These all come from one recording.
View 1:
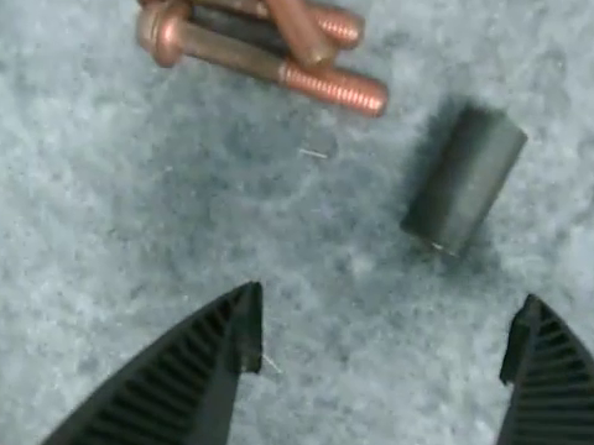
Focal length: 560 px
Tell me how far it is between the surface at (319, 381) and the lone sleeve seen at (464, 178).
6.7 cm

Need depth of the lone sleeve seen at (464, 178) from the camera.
13.6 cm

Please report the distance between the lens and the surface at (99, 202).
17.7 cm

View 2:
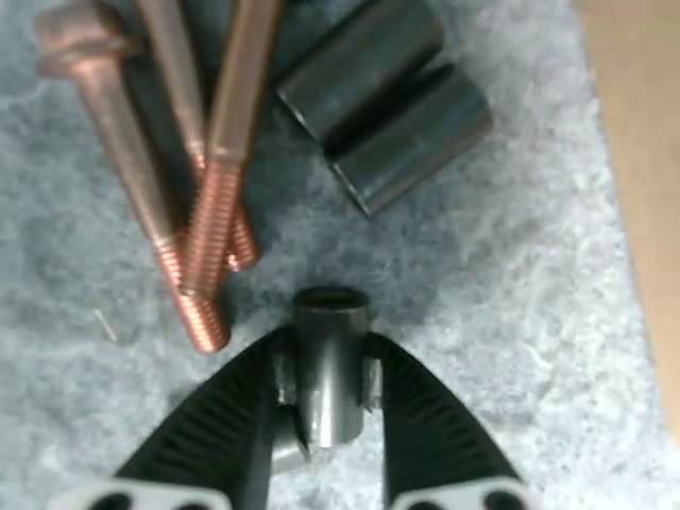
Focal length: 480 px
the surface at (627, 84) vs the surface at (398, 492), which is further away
the surface at (627, 84)

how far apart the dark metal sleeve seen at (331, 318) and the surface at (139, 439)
6.0 cm

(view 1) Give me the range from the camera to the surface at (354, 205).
15.3 cm

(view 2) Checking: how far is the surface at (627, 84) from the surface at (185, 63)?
9.5 cm

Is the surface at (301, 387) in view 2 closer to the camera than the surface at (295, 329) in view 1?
yep

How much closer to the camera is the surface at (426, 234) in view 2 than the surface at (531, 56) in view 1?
2.1 cm

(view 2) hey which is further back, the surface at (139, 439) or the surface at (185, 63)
the surface at (139, 439)

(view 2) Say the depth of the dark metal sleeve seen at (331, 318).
10.7 cm

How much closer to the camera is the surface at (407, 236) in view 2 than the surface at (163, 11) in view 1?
4.1 cm

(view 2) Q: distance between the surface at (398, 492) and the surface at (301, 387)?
3.9 cm

